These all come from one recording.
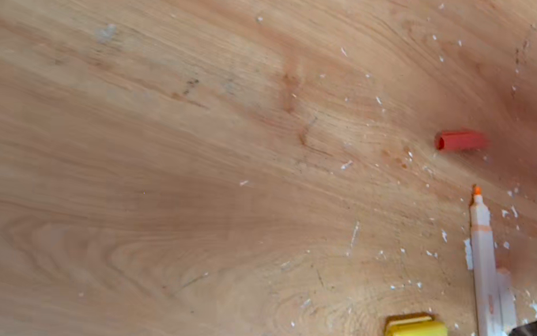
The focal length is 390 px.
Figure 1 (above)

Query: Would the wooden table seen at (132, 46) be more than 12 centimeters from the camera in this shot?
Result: Yes.
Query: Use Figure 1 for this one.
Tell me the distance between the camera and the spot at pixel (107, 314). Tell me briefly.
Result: Roughly 20.0 centimeters.
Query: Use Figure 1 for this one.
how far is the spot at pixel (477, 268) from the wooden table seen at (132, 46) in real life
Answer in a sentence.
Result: It comes to 25.4 centimeters.
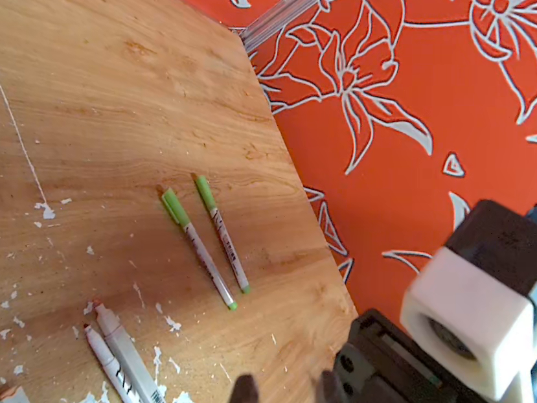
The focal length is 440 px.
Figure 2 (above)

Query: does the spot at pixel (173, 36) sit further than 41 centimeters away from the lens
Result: Yes.
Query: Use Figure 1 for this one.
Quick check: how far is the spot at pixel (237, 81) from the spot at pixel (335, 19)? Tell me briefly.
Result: About 8.7 centimeters.
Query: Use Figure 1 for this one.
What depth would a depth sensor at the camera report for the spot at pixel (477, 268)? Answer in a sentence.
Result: I'd say 25.3 centimeters.
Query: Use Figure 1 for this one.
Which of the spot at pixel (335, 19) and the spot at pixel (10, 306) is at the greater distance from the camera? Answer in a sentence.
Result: That's the spot at pixel (335, 19).
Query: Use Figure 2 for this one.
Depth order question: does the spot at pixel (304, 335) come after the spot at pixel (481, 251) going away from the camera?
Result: Yes.
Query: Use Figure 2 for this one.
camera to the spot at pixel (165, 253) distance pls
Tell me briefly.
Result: 44.3 centimeters from the camera.
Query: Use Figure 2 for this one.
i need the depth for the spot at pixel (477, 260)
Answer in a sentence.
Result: It's 13.7 centimeters away.
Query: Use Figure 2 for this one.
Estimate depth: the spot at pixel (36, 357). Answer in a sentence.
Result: The depth is 30.1 centimeters.
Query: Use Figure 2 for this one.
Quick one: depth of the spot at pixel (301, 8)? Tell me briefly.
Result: Roughly 90.4 centimeters.
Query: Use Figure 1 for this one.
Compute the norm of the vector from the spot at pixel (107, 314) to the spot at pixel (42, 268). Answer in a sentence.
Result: I get 3.4 centimeters.
